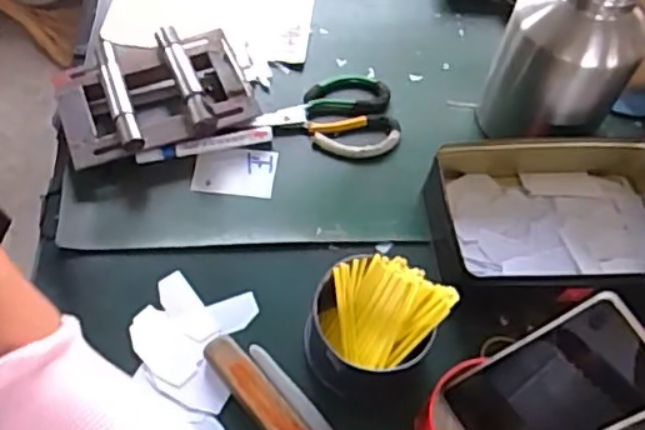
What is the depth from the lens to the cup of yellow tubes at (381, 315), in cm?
58.5
